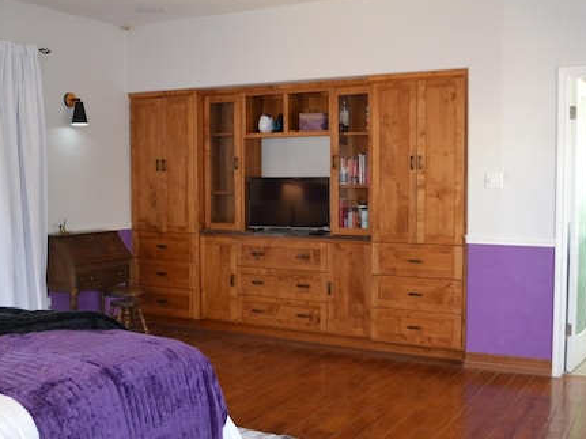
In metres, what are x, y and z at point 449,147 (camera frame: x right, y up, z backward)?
(1.12, 0.52, -4.91)

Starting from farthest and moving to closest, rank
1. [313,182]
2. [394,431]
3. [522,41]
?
[313,182]
[522,41]
[394,431]

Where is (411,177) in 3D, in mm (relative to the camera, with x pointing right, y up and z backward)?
(869, 309, -5048)

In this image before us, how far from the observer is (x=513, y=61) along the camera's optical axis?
15.4 feet

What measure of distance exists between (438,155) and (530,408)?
1.86m

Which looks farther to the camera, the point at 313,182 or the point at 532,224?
the point at 313,182

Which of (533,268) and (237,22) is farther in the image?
(237,22)

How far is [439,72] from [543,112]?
771 millimetres

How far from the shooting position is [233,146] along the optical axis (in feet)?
20.3

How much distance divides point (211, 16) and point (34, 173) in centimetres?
198

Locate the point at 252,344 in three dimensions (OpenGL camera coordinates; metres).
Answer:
(-0.33, -1.02, -5.61)

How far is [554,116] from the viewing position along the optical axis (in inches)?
181

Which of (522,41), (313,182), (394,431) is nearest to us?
(394,431)

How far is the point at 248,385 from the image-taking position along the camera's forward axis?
4489 millimetres

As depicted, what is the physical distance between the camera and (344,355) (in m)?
5.28

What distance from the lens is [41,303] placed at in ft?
17.0

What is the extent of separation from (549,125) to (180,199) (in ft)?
10.3

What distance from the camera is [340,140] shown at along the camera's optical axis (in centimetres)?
553

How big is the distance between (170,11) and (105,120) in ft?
3.77

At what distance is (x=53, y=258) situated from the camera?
17.7 ft

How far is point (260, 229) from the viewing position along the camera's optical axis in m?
5.90

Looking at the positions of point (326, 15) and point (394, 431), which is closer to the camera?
point (394, 431)

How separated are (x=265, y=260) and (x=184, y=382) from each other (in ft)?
10.2
